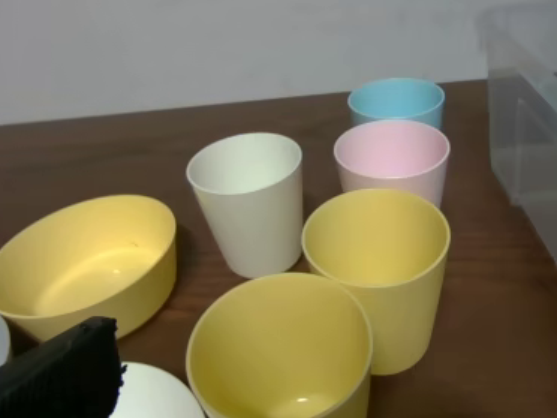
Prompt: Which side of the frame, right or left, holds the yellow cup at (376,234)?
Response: right

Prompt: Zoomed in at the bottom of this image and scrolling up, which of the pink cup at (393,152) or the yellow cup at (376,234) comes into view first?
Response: the yellow cup

